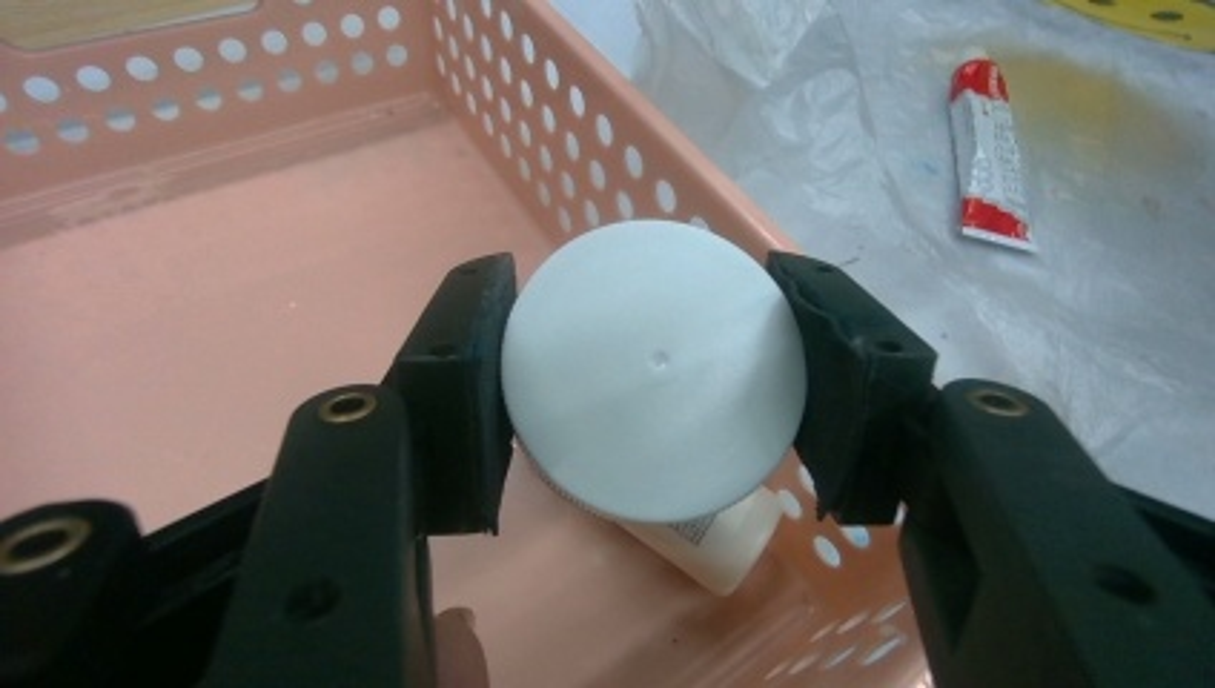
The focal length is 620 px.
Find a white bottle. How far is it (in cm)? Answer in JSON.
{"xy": [654, 391], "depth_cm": 9.0}
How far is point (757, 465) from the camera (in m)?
0.09
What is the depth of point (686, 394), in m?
0.09
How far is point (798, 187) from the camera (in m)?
0.27
